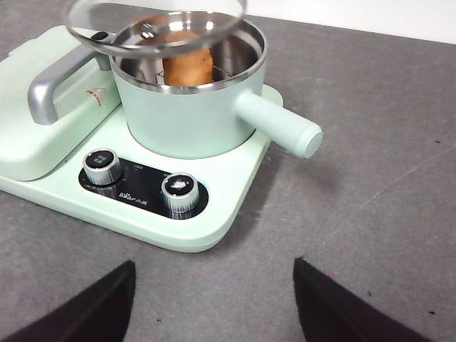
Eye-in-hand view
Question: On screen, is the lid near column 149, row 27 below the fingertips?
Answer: No

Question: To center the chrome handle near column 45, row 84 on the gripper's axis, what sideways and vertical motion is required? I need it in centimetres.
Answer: Left by 16.0 cm and up by 4.1 cm

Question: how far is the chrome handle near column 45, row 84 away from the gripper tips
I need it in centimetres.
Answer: Around 29.9 cm

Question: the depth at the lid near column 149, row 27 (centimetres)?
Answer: Around 38.8 cm

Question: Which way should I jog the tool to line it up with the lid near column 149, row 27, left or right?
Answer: Left

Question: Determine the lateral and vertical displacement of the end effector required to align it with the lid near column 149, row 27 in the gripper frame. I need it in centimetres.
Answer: Left by 6.9 cm and up by 9.4 cm

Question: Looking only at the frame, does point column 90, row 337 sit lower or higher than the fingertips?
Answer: Lower

